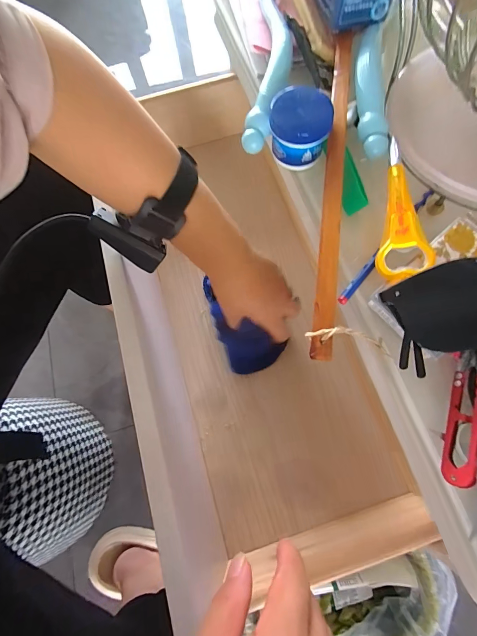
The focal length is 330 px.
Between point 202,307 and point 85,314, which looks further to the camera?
point 85,314

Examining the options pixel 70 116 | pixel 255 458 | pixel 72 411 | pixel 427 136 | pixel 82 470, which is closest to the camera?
pixel 70 116

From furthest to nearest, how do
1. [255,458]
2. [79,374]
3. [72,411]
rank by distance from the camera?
[79,374] → [72,411] → [255,458]

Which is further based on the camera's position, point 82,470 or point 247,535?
point 82,470

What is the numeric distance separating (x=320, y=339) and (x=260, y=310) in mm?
143

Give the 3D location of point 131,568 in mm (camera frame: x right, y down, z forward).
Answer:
(-157, 371, 500)

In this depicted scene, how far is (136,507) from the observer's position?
65.4 cm

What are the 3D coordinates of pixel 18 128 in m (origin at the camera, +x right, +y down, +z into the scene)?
(-0.120, -0.104, 0.181)

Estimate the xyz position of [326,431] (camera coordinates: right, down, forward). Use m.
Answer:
(0.116, 0.149, 0.428)

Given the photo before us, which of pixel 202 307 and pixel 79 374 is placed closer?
pixel 202 307

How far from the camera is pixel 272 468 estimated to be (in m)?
0.412

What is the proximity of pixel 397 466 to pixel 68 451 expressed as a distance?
0.482 m

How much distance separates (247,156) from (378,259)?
1.578 ft

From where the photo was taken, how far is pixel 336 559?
29.0 cm

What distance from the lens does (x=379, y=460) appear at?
15.60 inches

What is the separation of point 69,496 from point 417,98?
2.240 feet

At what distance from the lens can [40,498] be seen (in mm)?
458

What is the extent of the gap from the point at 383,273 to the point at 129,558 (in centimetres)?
55.7

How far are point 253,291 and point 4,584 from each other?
35.4 centimetres

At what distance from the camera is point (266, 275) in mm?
339

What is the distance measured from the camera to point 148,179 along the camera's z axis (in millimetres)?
240

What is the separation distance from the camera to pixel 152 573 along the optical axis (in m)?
0.491

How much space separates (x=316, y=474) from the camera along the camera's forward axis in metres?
0.403
